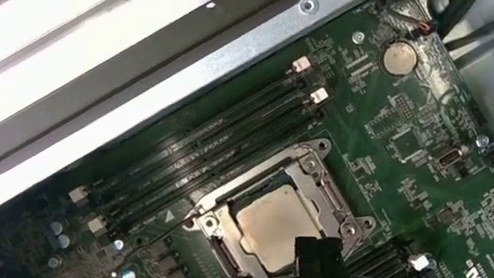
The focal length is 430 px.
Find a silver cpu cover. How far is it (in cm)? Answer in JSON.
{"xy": [287, 198], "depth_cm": 25.5}
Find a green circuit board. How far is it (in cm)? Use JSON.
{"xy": [413, 160], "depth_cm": 26.6}
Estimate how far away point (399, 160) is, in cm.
26.6
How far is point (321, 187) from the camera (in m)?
0.258
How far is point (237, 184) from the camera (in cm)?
26.0
